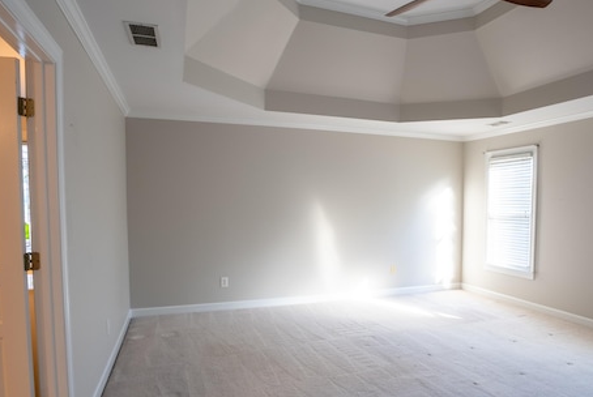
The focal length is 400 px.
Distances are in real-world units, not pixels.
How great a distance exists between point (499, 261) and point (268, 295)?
3.34m

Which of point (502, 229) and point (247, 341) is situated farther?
point (502, 229)

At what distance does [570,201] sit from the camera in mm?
4480

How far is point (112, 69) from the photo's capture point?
3.49 metres

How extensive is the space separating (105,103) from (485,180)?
16.3 feet

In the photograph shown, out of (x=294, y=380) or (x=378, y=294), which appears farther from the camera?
(x=378, y=294)

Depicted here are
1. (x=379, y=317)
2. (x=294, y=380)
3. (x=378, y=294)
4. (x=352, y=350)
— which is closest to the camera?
(x=294, y=380)

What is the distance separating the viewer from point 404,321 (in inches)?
181

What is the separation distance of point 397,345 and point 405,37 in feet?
10.9

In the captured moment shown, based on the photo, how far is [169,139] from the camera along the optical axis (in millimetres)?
5085

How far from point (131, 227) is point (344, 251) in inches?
108

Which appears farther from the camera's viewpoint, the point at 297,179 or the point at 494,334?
the point at 297,179

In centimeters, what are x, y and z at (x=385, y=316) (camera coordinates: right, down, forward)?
(112, 148, 481)

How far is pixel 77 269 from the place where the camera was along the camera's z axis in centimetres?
248

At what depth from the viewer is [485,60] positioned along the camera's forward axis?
14.6 ft

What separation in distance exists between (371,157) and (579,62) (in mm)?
2754

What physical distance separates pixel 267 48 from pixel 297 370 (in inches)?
122

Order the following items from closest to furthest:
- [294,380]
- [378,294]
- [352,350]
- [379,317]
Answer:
1. [294,380]
2. [352,350]
3. [379,317]
4. [378,294]

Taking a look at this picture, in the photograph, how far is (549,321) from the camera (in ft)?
14.5

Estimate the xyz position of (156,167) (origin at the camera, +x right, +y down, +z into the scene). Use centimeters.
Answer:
(-166, -35, 504)

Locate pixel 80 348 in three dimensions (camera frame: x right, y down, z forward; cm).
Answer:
(-126, 89, 244)

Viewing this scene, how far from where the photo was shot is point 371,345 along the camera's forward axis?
12.7 ft

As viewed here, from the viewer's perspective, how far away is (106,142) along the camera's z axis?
3.62 meters
